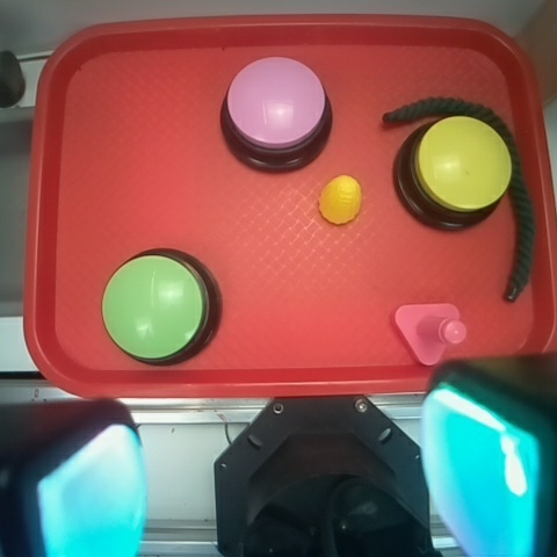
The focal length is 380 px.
[request] When passing the yellow button seen at (x=462, y=159) over to the green button seen at (x=152, y=301), does the object travel leftward in the photo?
[reply] Yes
[request] From the camera's view, which side of the green button seen at (x=152, y=301) should you push, right or left, to slide it toward the yellow button seen at (x=462, y=159)?
[reply] Left
[request] Is a rightward sweep from the image centre the one that risks meeting the red tray seen at (x=135, y=173)?
[reply] No
